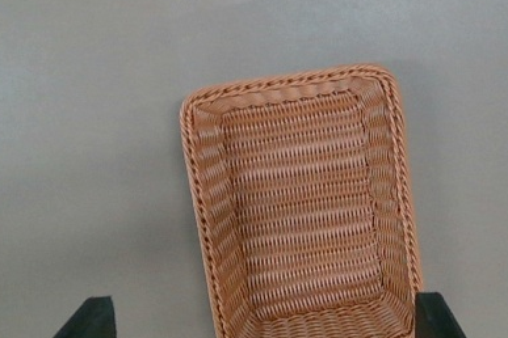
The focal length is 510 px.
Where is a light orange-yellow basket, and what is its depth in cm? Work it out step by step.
Position in the image: (298, 159)
Endpoints: (200, 233), (410, 203)
Size in pixels = sqrt((410 - 200)**2 + (233 - 203)**2) = 212 px
Actual size ~ 24.1 cm
Depth = focal length * actual size / size in pixels = 510 * 24.1 / 212 = 58.0 cm
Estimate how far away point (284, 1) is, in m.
0.602
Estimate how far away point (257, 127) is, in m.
0.615
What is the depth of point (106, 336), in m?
0.143
